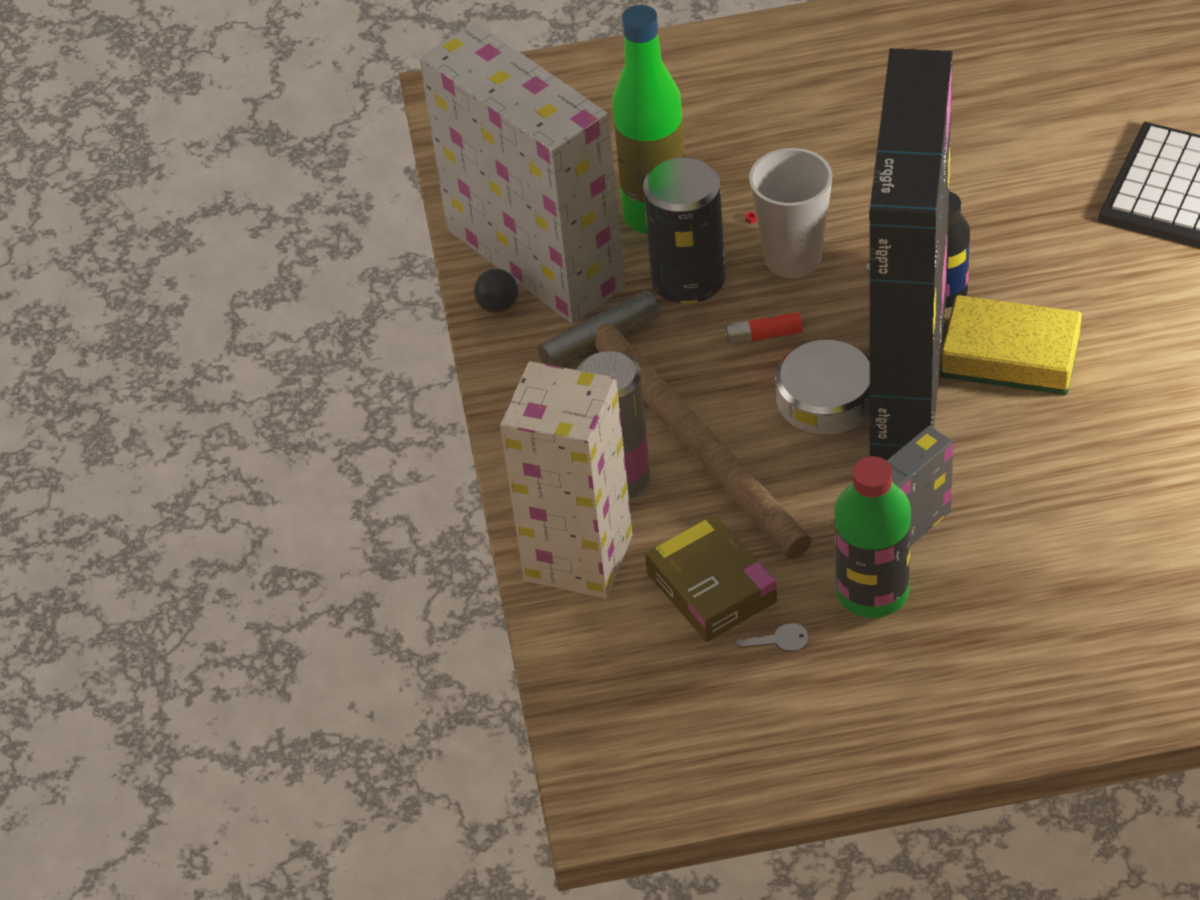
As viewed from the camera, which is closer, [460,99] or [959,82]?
[460,99]

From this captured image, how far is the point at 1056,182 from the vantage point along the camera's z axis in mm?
2506

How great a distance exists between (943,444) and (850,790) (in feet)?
0.962

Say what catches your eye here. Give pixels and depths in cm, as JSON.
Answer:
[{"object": "box", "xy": [567, 478], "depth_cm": 212.8}]

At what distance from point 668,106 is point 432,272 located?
1.107m

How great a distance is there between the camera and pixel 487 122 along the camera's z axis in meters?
2.339

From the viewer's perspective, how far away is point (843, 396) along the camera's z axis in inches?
90.90

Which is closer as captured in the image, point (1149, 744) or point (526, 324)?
point (1149, 744)

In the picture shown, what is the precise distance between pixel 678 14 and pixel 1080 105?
1265mm

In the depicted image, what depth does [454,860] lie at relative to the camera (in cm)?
289.6

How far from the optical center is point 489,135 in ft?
7.709

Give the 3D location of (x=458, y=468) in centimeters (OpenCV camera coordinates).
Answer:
(-16.7, 2.2, 325.2)

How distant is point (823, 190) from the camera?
2379 millimetres

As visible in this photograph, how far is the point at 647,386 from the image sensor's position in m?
2.348

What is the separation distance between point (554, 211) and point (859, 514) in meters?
0.408

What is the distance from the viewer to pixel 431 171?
2.578m

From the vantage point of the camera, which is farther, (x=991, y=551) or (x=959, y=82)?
(x=959, y=82)

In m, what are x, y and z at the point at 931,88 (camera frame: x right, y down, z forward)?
(0.259, -0.283, 2.163)
